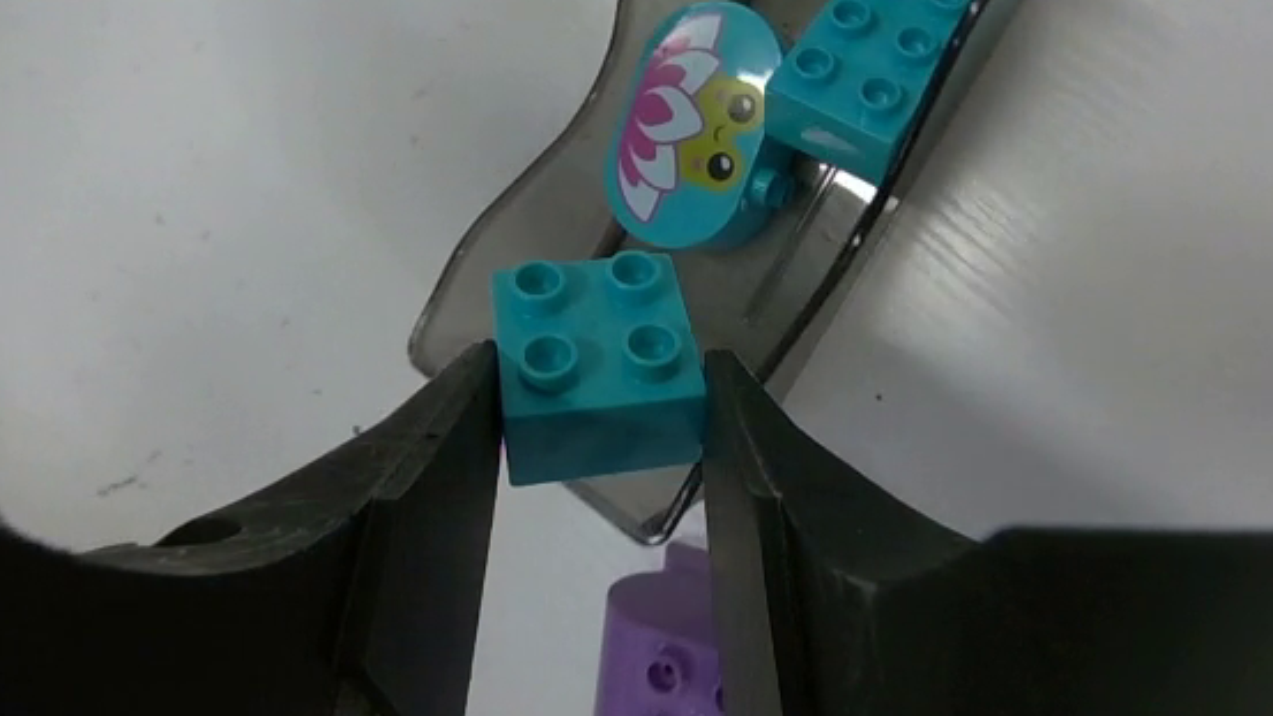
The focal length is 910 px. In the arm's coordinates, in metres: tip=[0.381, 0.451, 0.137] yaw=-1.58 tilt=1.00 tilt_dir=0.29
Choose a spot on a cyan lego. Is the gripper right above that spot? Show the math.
Cyan lego: at (599, 351)
Where the gripper would land: (601, 369)
Gap right in the image: about 0.004 m
Gap up in the image: about 0.003 m
Image right, in the arm's axes = (cos(yaw), sin(yaw)) = (cos(-1.58), sin(-1.58)) = (-0.009, -1.000)
Image up, in the arm's axes = (-sin(yaw), cos(yaw)) = (1.000, -0.009)
Move = gap right * image right + gap up * image up = 0.004 * (-0.009, -1.000) + 0.003 * (1.000, -0.009) = (0.003, -0.004) m
Target = tip + move = (0.381, 0.451) + (0.003, -0.004) = (0.384, 0.447) m
Distance to move = sqrt(0.003^2 + (-0.004)^2) = 0.005 m
Lined up (within 0.02 m)? 0.005 < 0.02, so yes
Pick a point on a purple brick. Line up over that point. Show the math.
Purple brick: at (659, 698)
Where the gripper would land: (601, 369)
Gap right in the image: about -0.013 m (measured in the arm's xy plane; from this camera angle, the point appears right of the landing spot)
Gap up in the image: about -0.076 m
Image right, in the arm's axes = (cos(yaw), sin(yaw)) = (cos(-1.58), sin(-1.58)) = (-0.009, -1.000)
Image up, in the arm's axes = (-sin(yaw), cos(yaw)) = (1.000, -0.009)
Move = gap right * image right + gap up * image up = -0.013 * (-0.009, -1.000) + (-0.076) * (1.000, -0.009) = (-0.076, 0.014) m
Target = tip + move = (0.381, 0.451) + (-0.076, 0.014) = (0.305, 0.465) m
Distance to move = sqrt((-0.076)^2 + 0.014^2) = 0.077 m
Lined up before moving (within 0.02 m)? 0.077 >= 0.02, so no
